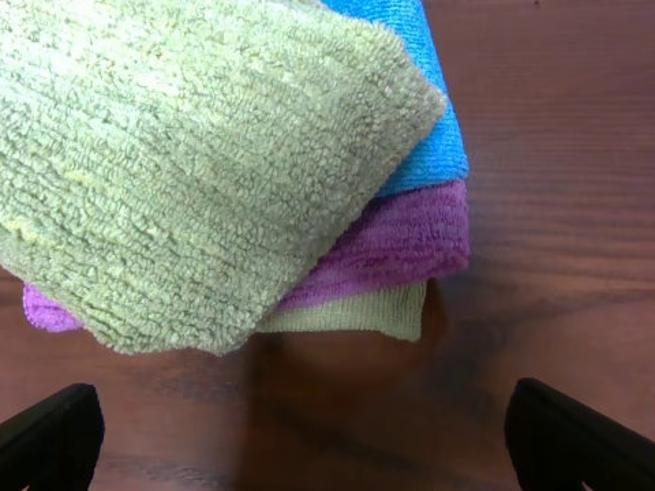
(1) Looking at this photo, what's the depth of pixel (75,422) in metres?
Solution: About 0.082 m
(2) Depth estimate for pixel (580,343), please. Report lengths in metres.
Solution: About 0.181 m
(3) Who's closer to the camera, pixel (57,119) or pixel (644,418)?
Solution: Pixel (57,119)
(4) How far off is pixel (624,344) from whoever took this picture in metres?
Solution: About 0.180 m
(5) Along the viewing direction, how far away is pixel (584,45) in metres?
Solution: About 0.250 m
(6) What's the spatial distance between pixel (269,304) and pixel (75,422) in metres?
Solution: About 0.051 m
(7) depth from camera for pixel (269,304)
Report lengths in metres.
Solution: About 0.116 m
